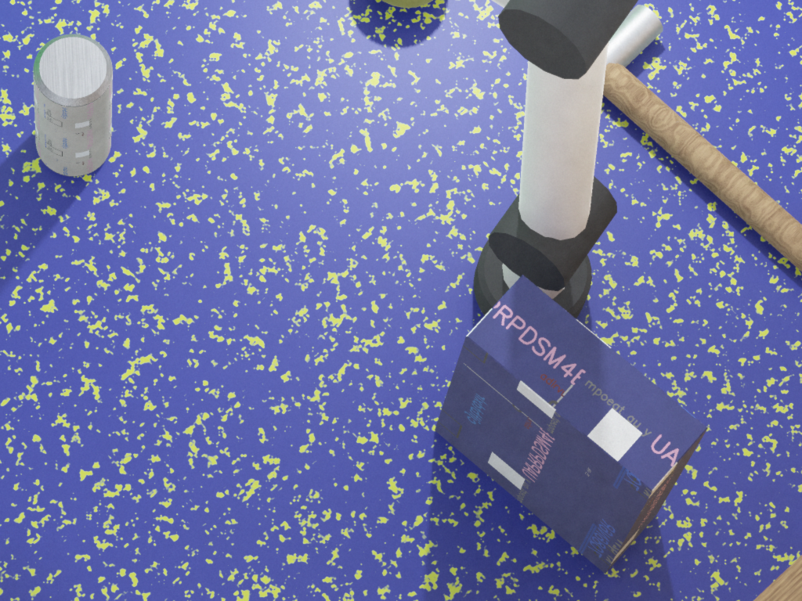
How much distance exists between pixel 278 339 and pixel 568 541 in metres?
0.247

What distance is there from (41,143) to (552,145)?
420 millimetres

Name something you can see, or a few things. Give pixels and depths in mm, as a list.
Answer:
- hammer [691, 140]: 2346 mm

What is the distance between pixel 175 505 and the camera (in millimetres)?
2247

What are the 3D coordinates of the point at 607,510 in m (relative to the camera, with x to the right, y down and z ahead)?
(0.135, 0.138, 2.157)

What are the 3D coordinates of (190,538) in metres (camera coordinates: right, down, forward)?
(-0.143, 0.162, 2.240)

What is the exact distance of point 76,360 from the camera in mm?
2276

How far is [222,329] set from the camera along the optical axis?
2.293 metres

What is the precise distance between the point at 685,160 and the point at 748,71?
97 mm

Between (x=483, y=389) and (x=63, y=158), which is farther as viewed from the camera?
(x=63, y=158)

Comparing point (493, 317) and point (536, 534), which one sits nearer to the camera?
point (493, 317)

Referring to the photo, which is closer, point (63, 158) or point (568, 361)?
point (568, 361)

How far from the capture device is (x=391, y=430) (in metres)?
2.279

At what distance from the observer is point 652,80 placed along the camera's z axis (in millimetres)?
2388

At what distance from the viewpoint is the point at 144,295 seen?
229.7cm

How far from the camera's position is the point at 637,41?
7.777 ft

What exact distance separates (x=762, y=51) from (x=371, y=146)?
0.299m

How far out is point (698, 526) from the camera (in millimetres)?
2276
